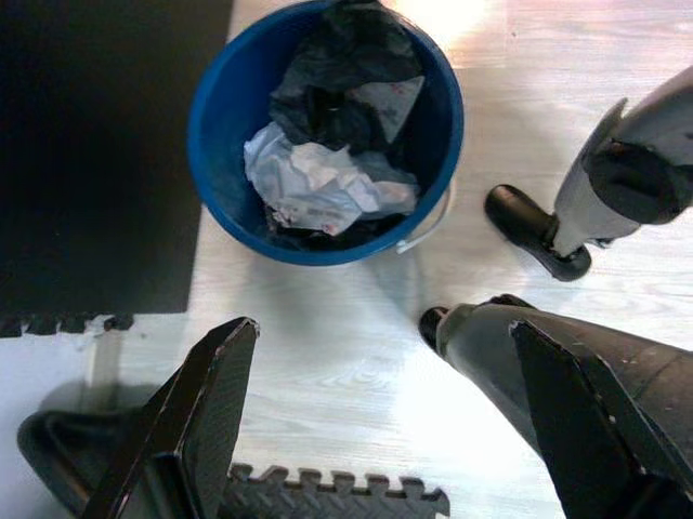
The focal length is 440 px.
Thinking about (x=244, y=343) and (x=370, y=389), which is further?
(x=370, y=389)

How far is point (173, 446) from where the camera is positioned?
6.6 cm

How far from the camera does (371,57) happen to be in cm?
50.2

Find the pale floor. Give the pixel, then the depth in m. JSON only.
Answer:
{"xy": [324, 356], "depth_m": 0.677}

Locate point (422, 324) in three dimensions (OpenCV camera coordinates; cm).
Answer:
(10.7, 10.1, 66.0)

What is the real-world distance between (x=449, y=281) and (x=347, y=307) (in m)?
0.163

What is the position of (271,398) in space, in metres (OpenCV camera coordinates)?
(-0.122, 0.216, 0.674)

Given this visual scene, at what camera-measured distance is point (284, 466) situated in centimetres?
66.1

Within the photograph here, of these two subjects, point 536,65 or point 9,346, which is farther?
point 536,65

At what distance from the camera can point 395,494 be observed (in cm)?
64.8

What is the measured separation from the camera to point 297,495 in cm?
64.6

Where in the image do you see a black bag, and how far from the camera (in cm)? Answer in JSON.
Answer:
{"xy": [347, 65], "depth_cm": 51.9}

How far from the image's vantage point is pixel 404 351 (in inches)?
26.36

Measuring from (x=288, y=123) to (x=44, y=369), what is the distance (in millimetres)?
454

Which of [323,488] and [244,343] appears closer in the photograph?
[244,343]

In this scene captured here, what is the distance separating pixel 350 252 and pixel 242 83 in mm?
261

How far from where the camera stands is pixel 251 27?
495 millimetres

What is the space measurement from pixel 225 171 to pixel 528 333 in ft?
1.535

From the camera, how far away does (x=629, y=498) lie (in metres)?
0.066
